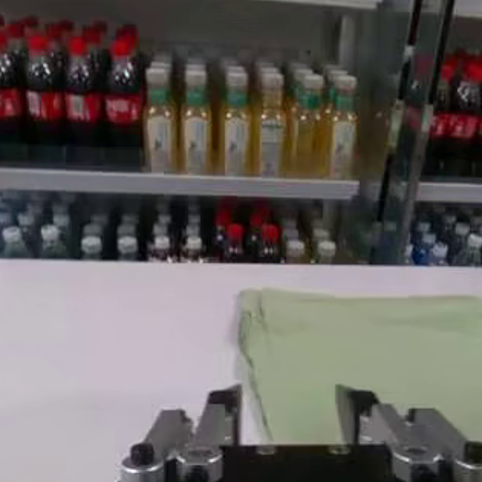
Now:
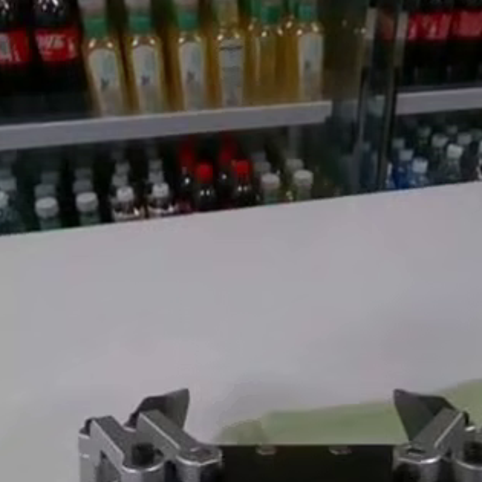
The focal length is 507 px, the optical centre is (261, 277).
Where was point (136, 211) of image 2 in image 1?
[169, 259]
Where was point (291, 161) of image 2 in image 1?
[318, 231]
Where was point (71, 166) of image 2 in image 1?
[119, 211]
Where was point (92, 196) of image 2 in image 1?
[133, 240]
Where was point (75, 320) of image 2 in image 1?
[82, 330]
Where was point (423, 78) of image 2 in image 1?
[447, 171]
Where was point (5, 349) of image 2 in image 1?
[23, 344]
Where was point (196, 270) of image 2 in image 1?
[190, 305]
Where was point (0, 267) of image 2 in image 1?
[34, 282]
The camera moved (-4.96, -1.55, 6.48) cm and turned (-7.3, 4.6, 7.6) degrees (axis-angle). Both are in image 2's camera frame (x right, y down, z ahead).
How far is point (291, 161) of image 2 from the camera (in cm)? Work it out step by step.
Match in image 1: (318, 231)
Lens distortion: small
Without the rotation = (318, 231) rotated by (7.3, -4.6, -7.6) degrees = (267, 161)
Shift in x = 267 - 291 = -24 px
Pixels from centre = 267 - 261 = 6 px
Depth = (focal length × move right - pixels from centre × move ahead) / shift = (507 × (-4.96) - 6 × 6.48) / (-24) = (-2514.72 - 38.88) / (-24) = -2553.6 / (-24) = 106.4 cm
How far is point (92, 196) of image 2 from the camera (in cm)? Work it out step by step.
Match in image 1: (133, 240)
Lens distortion: small
Without the rotation = (133, 240) rotated by (7.3, -4.6, -7.6) degrees = (78, 193)
Shift in x = 78 - 92 = -14 px
Pixels from centre = 78 - 261 = -183 px
Depth = (focal length × move right - pixels from centre × move ahead) / shift = (507 × (-4.96) - (-183) × 6.48) / (-14) = (-2514.72 - (-1185.84)) / (-14) = -1328.88 / (-14) = 94.9 cm
